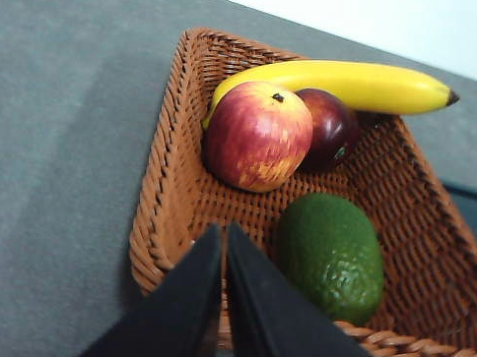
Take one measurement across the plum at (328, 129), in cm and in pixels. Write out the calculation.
Real size ≈ 5.6 cm
Opposite edges: (326, 92), (330, 164)
Size in the image = √((330 - 326)² + (164 - 92)²) = 72 px
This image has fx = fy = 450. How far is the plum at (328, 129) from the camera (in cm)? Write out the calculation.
Distance = focal length · real size / size in the image = 450 · 5.6 / 72 = 35.0 cm
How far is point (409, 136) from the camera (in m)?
0.354
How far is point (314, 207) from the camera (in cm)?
24.4
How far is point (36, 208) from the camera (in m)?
0.258
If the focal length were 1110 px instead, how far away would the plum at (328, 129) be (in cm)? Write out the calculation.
Distance = focal length · real size / size in the image = 1110 · 5.6 / 72 = 86.3 cm
